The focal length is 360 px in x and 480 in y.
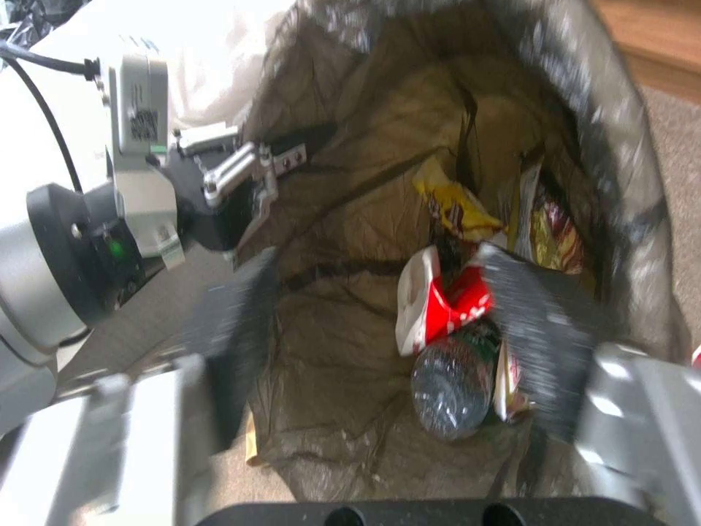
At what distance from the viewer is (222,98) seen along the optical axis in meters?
0.599

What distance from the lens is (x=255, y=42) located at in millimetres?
569

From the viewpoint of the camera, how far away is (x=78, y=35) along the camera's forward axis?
54.6 centimetres

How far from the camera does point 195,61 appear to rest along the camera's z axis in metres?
0.567

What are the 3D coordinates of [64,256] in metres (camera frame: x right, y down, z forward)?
(-0.180, -0.004, 0.222)

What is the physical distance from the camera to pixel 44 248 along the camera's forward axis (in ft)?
0.708

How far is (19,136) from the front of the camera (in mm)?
561

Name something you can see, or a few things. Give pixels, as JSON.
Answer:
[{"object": "sticker", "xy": [147, 124]}]

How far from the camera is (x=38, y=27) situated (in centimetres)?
58.2

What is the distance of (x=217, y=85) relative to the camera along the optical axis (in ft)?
1.926
